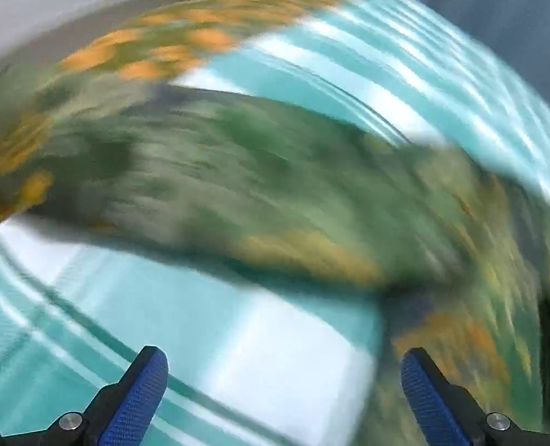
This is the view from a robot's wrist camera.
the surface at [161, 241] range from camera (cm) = 18.6
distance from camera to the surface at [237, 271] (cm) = 20.7
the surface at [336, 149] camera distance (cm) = 25.3
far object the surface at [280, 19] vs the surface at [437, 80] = surface at [437, 80]
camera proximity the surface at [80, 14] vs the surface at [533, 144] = surface at [533, 144]
